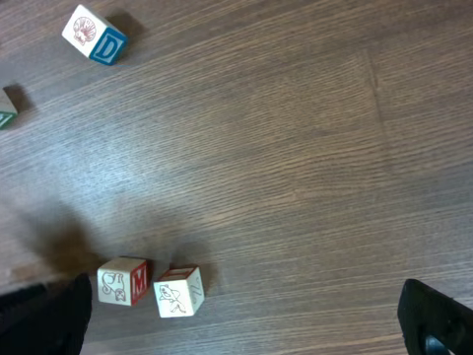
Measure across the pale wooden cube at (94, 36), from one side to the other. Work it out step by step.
True size: about 3.1 cm
Edges: (83, 53), (105, 20)
Size in the image = sqrt((105 - 83)^2 + (53 - 20)^2) = 40 px
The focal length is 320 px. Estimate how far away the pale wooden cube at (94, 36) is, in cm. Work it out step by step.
Depth = focal length * true size / size in the image = 320 * 3.1 / 40 = 24.8 cm
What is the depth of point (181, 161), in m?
0.28
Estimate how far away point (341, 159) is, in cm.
25.0
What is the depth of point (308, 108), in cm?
25.1
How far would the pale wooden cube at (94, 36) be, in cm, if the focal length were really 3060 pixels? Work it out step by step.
Depth = focal length * true size / size in the image = 3060 * 3.1 / 40 = 237.2 cm
